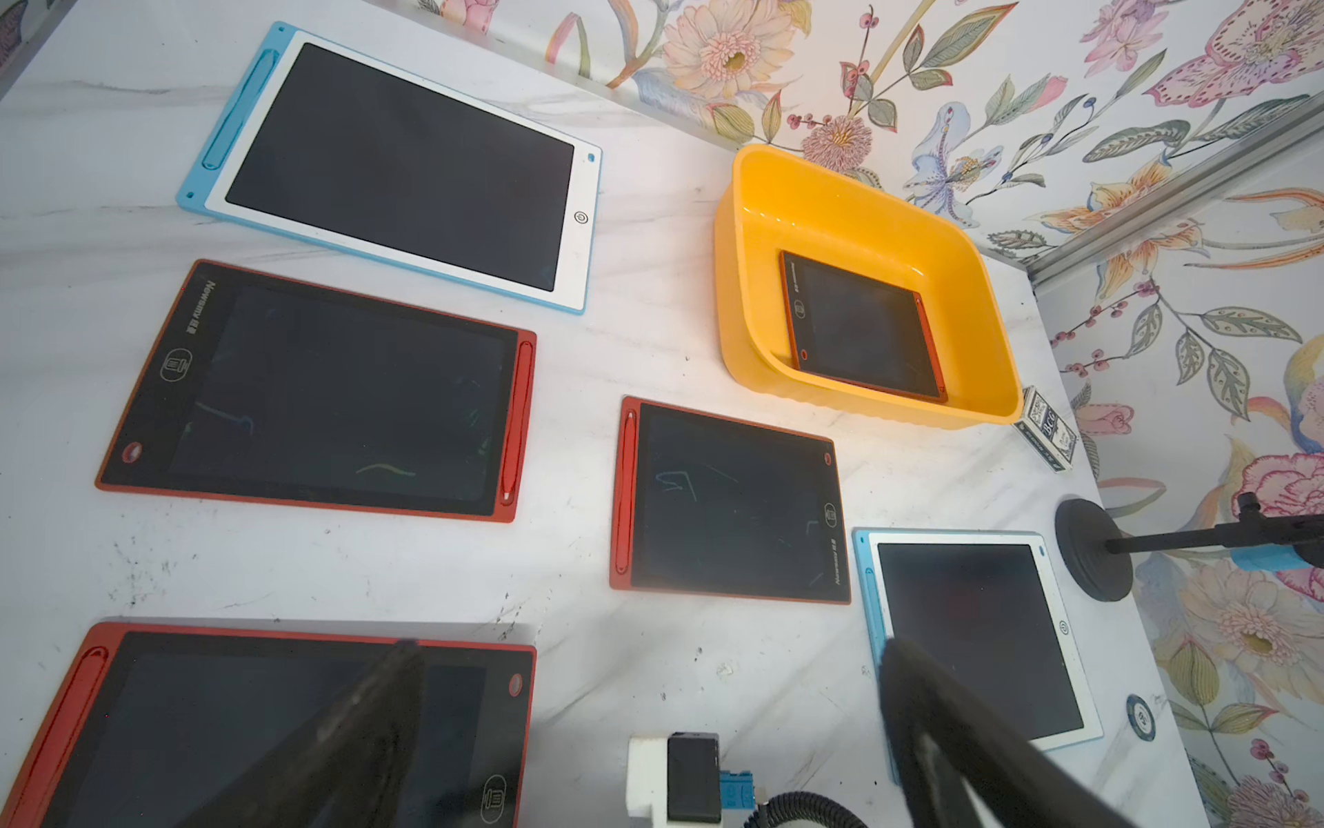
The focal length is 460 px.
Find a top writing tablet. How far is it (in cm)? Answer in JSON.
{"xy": [728, 490], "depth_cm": 39.8}
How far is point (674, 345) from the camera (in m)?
0.433
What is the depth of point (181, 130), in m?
0.329
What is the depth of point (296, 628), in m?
0.265
